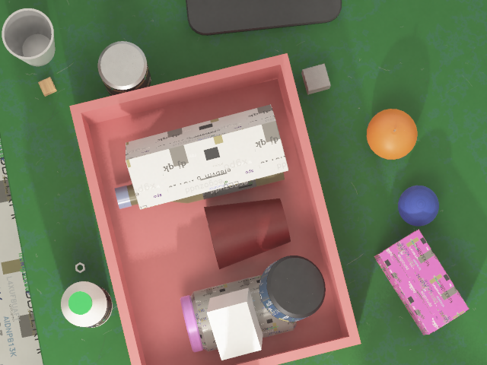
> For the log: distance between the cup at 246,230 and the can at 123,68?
0.9 feet
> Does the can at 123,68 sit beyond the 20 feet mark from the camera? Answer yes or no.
No
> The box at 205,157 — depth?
6.9 feet
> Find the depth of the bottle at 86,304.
6.7 feet
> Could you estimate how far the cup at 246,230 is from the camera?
7.1 feet
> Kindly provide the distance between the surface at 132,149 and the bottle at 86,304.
0.7 feet
